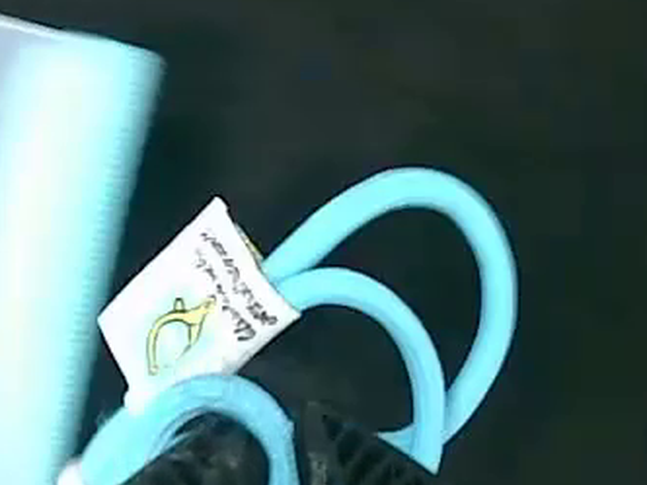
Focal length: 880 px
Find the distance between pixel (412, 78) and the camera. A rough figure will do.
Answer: About 20 centimetres
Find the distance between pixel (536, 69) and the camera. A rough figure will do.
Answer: About 20 centimetres
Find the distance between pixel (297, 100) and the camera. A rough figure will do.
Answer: About 19 centimetres
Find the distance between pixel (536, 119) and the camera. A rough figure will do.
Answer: About 20 centimetres
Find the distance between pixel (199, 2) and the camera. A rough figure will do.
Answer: About 19 centimetres
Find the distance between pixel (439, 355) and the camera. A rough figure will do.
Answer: About 19 centimetres
